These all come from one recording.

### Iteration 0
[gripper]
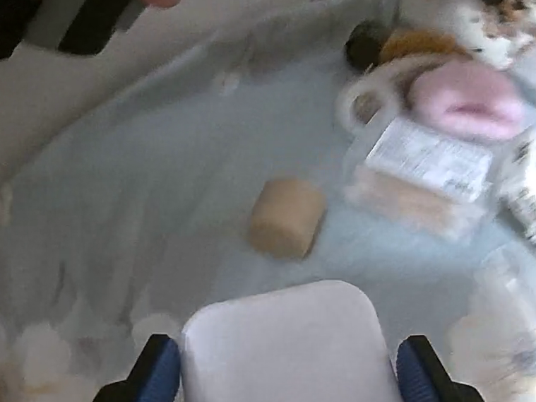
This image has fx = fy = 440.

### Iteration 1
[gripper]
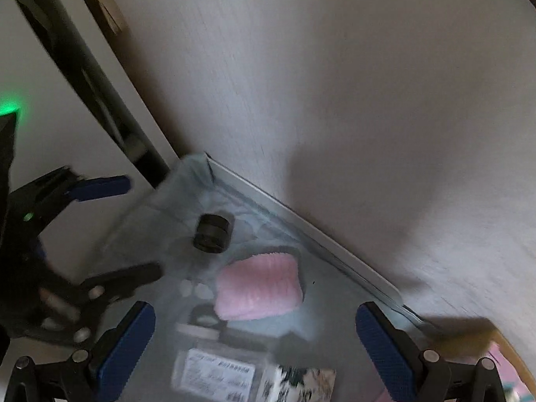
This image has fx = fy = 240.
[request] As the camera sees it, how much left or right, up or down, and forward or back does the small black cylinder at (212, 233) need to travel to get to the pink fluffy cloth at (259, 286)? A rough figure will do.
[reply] Right 0.04 meters / down 0.04 meters / back 0.04 meters.
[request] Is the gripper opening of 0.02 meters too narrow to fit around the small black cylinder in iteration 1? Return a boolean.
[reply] True
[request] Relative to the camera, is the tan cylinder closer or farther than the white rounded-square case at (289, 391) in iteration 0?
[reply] Farther.
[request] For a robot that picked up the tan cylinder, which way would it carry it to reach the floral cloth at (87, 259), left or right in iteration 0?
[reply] Left.
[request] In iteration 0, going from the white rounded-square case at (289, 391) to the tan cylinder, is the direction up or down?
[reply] Up.
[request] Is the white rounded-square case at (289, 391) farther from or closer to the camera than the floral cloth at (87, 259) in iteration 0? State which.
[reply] Closer.
